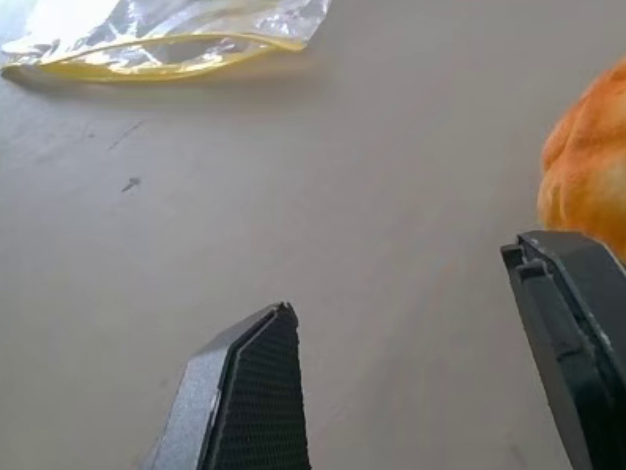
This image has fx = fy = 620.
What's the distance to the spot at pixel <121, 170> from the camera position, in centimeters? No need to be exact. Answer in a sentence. Its depth is about 24 centimeters.
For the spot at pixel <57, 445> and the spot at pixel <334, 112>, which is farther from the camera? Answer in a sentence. I think the spot at pixel <334, 112>.
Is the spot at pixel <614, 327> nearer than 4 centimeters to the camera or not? nope
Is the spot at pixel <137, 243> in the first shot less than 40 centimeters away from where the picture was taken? yep
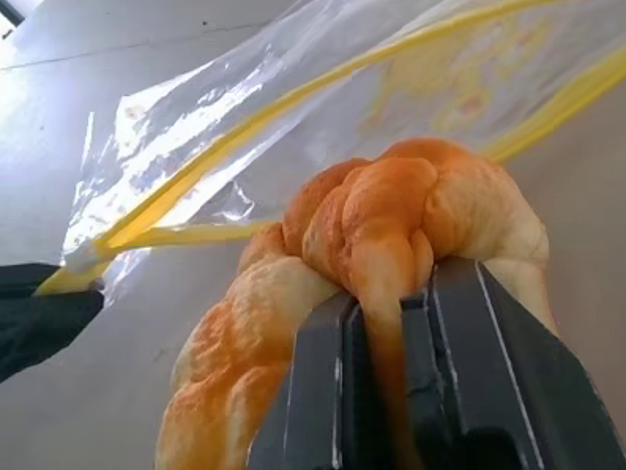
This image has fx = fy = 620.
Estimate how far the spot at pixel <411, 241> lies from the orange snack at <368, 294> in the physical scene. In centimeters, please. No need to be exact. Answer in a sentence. It's about 1 centimeter.
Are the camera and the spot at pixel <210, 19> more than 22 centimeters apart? yep
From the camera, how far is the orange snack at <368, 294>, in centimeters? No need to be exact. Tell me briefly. About 9 centimeters from the camera.
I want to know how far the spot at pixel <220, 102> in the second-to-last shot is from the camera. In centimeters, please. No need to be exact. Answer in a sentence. The spot at pixel <220, 102> in the second-to-last shot sits about 26 centimeters away.
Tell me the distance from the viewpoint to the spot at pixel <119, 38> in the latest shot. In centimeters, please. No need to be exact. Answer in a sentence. That's 46 centimeters.
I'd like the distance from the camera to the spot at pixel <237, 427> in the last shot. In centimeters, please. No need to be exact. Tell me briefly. Close to 8 centimeters.
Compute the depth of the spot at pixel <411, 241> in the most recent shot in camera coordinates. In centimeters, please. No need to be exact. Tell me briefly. Depth: 9 centimeters.
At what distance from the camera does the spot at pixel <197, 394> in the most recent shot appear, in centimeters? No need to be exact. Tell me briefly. Estimated at 9 centimeters.
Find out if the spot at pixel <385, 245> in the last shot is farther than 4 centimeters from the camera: yep
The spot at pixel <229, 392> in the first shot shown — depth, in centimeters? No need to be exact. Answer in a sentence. The camera is 7 centimeters from the spot at pixel <229, 392> in the first shot shown.
